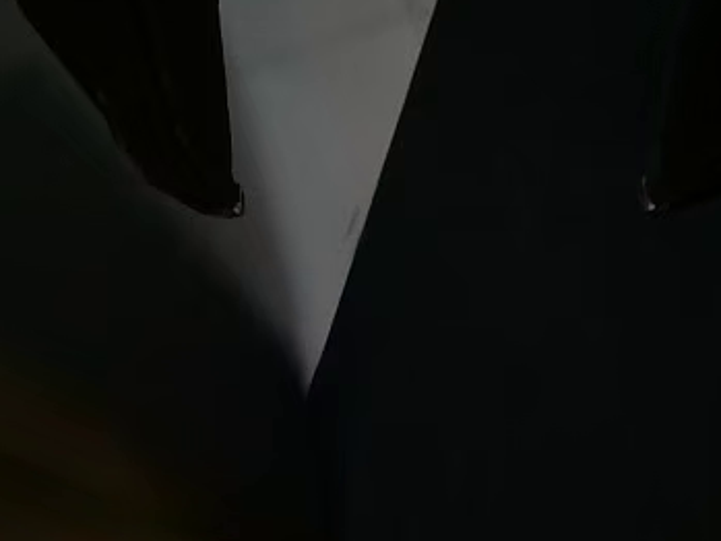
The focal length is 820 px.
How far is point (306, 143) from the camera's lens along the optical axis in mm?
851

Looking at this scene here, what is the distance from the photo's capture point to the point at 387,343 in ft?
2.608

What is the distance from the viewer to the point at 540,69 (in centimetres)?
82.6

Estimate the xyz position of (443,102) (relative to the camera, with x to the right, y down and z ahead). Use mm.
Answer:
(84, -171, 840)

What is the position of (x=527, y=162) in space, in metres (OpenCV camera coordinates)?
(0.165, -0.107, 0.811)

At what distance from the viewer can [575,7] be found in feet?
2.728

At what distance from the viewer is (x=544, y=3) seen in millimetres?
839

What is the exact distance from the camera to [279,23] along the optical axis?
889 mm

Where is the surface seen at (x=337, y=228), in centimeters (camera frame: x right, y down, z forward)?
(-2.3, -4.2, 82.5)

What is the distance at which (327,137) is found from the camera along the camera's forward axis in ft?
2.784

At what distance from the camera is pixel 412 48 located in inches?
33.74

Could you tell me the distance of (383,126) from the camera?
844mm
